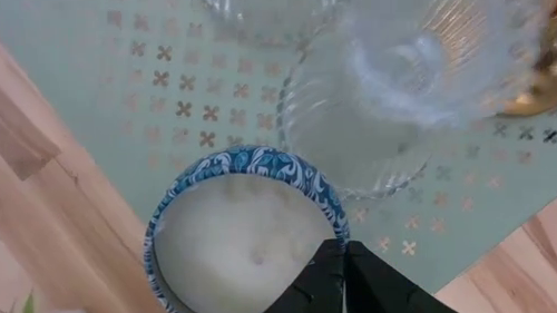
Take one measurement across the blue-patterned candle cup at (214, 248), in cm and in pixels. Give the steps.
Physical size ≈ 6.0 cm
Opposite edges: (155, 294), (316, 169)
Size in the image = sqrt((316 - 155)^2 + (294 - 169)^2) = 204 px
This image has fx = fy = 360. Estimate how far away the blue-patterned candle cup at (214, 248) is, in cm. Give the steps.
Distance = focal length * physical size / size in the image = 360 * 6.0 / 204 = 10.6 cm
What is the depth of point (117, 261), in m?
0.30
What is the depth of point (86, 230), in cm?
29.8
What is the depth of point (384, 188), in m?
0.16
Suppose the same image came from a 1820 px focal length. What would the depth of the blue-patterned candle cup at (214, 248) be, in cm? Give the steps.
Distance = focal length * physical size / size in the image = 1820 * 6.0 / 204 = 53.5 cm
